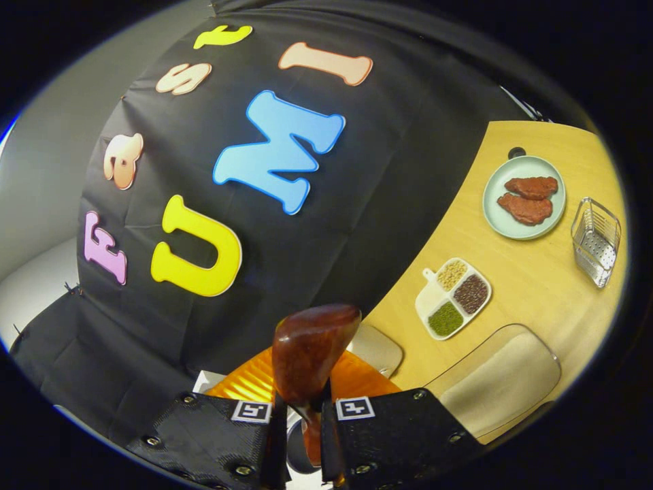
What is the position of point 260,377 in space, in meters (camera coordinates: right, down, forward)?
(-0.031, 0.075, 0.087)

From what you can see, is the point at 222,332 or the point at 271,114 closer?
the point at 271,114

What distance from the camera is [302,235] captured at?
62.8 centimetres

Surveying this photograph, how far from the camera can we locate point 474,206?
1.474 ft

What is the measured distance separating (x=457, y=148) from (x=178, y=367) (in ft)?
4.890

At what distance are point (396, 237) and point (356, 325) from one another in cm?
60.3

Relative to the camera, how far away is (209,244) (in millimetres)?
607

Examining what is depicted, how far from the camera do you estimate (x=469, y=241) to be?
42.8cm

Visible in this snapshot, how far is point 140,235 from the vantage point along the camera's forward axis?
57.0 cm

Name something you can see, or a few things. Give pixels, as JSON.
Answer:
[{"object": "metal wire holder", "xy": [597, 241]}, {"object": "wooden table", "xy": [543, 299]}]

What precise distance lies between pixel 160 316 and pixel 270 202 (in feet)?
2.226

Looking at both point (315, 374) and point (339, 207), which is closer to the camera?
point (315, 374)

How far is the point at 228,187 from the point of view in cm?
57.2

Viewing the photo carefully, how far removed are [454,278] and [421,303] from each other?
109mm

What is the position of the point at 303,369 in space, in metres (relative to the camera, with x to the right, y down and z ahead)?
(-0.007, 0.052, 0.069)

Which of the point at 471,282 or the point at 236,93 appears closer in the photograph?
the point at 471,282

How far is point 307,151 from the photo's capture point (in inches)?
22.15

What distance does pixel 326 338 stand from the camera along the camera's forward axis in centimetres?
6.8
